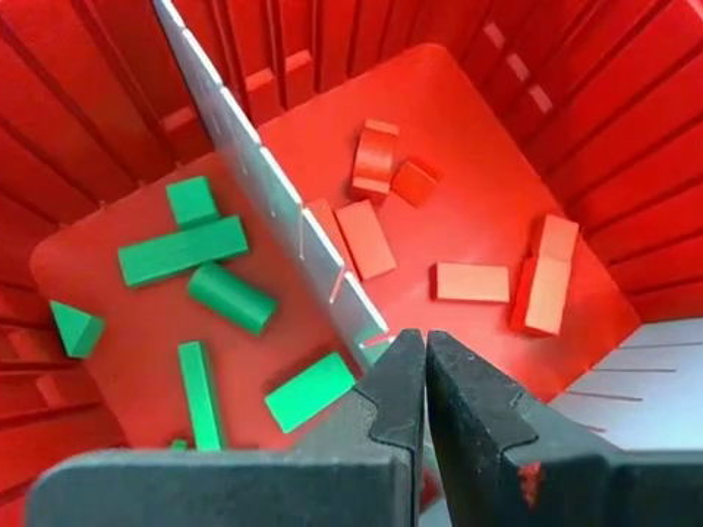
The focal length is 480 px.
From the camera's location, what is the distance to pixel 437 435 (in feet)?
0.294

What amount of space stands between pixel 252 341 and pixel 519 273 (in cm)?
22.8

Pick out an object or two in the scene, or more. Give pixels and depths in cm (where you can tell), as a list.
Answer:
- green blocks (182, 252): 36.5 cm
- red blocks (365, 239): 37.7 cm
- grey divider (274, 205)

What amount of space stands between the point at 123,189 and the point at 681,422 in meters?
0.404

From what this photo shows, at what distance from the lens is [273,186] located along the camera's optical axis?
225mm

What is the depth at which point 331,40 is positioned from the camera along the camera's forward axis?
357 millimetres

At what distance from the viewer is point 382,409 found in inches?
2.67

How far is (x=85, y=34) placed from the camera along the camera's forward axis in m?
0.240

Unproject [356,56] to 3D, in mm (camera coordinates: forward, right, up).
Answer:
(395, 5, 172)

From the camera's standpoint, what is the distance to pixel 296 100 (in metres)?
0.404

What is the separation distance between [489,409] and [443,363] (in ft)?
0.062

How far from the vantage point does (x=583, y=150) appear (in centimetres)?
35.8

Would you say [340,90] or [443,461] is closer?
[443,461]

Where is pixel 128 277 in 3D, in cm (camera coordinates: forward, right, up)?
(35.8, -16.4, -1.0)

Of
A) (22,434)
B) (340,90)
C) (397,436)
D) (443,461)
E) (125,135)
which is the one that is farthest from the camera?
(340,90)

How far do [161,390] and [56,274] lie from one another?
0.388 feet

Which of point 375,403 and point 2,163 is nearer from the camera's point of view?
point 375,403

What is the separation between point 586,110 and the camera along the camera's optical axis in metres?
0.335
